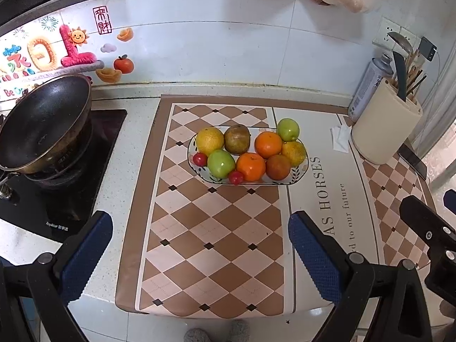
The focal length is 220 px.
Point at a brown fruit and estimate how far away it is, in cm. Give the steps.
Location: (278, 166)
Opposite edges: (278, 154), (278, 180)
Size in the image = 180 - 154 = 26 px
True size ≈ 5.2 cm
Depth = focal length × true size / size in the image = 220 × 5.2 / 26 = 44.0 cm
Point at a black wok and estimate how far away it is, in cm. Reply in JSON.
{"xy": [46, 122], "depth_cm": 49.2}
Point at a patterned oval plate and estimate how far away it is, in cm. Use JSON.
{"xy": [300, 171], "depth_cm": 44.2}
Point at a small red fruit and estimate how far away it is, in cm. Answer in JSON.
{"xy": [200, 158], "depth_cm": 44.7}
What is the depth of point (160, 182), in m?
0.459
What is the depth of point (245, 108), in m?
0.591
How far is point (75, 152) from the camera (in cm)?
43.4
